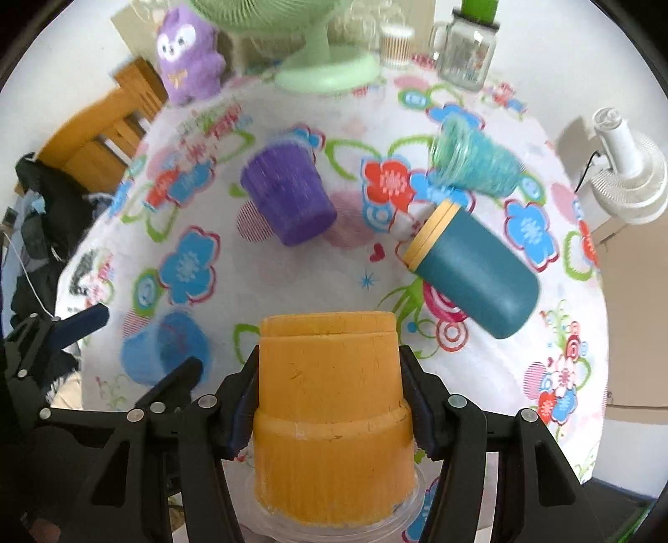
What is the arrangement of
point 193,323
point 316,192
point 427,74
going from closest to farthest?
point 316,192, point 193,323, point 427,74

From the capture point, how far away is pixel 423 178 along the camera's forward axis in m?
0.241

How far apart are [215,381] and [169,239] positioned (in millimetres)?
173

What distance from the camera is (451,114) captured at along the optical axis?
26.6cm

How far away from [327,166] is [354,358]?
0.233 metres

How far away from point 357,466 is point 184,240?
10.94 inches

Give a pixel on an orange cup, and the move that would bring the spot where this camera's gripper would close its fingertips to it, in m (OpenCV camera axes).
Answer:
(330, 418), offset (-0.002, 0.004, -0.058)

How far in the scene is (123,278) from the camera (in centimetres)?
25.3

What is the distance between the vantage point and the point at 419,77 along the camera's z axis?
0.971 ft

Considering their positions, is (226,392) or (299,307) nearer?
(226,392)

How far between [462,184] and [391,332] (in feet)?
0.638

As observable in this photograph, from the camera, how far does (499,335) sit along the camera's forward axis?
167 mm

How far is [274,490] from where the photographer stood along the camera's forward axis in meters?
0.068

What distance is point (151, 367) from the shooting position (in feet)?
0.541

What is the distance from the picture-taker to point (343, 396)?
0.241 ft

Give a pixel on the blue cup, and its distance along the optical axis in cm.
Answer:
(167, 351), 21.5 cm

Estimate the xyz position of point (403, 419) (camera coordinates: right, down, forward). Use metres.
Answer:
(0.025, 0.046, 0.078)

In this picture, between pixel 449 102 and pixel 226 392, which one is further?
pixel 449 102

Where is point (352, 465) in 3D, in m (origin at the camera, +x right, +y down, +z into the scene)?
(0.006, 0.056, 0.066)
